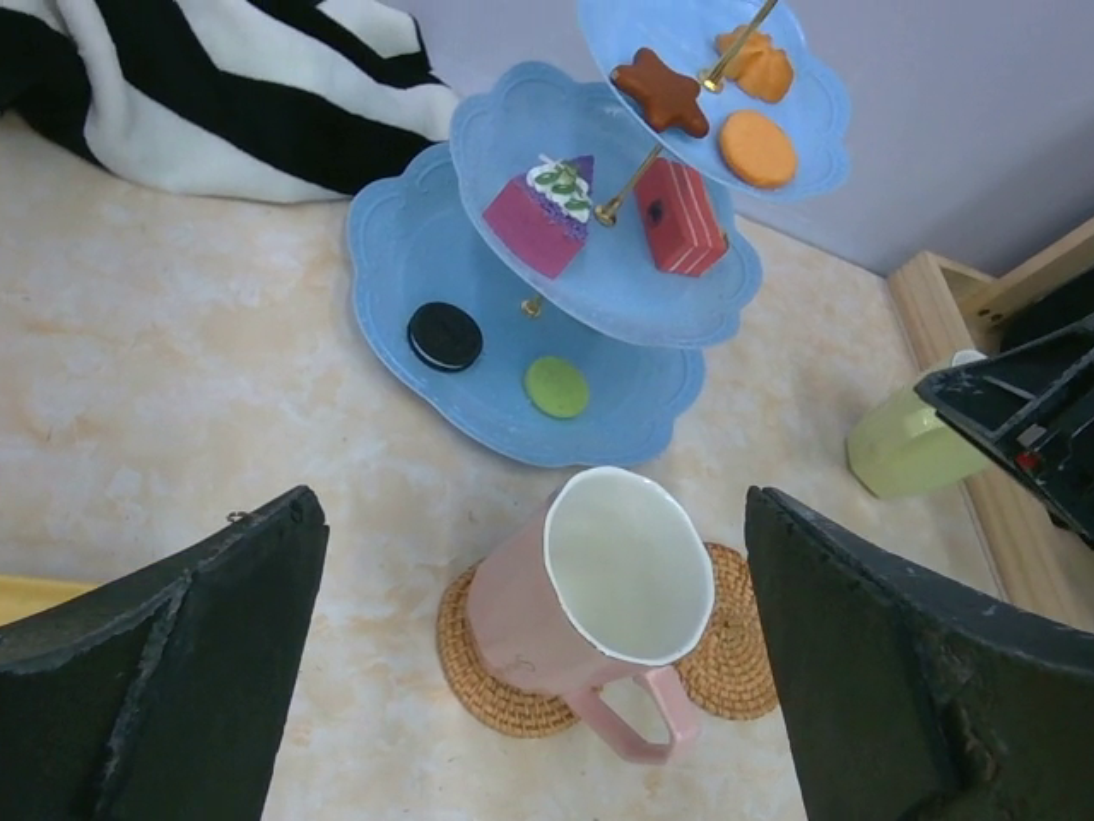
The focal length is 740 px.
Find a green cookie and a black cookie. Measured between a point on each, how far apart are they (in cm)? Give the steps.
Green cookie: at (559, 394), depth: about 47.6 cm
Black cookie: at (443, 334), depth: about 45.3 cm
Offset in the image plane: about 8.0 cm
Depth offset = 47.6 - 45.3 = 2.3 cm
Total distance = sqrt(offset in the image plane^2 + depth offset^2) = sqrt(8.0^2 + 2.3^2) = 8.3 cm
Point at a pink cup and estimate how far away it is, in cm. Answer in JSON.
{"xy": [624, 573], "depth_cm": 35.0}
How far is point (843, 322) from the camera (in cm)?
69.6
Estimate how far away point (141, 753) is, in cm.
8.0
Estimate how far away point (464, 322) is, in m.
0.464
